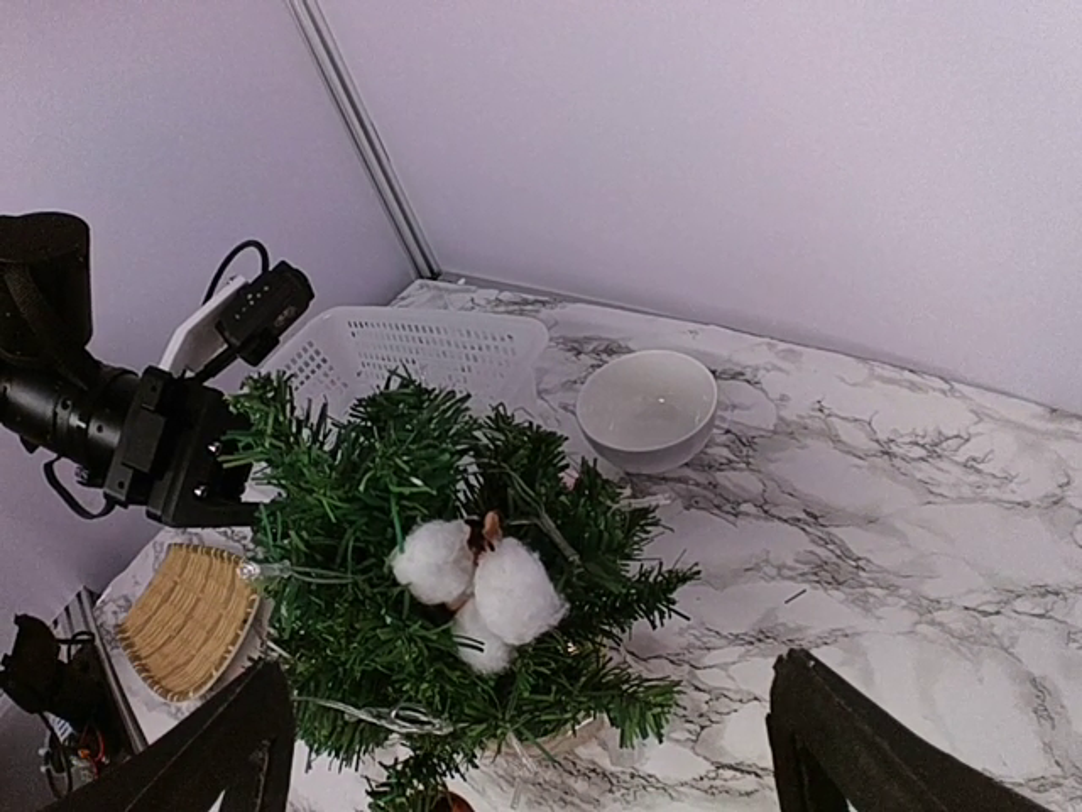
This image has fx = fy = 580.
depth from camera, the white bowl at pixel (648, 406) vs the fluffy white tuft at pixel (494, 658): farther
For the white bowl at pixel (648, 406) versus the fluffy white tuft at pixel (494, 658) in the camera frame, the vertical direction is up.
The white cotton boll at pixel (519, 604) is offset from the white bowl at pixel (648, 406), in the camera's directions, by 0.111 m to the left, 0.058 m down and 0.341 m back.
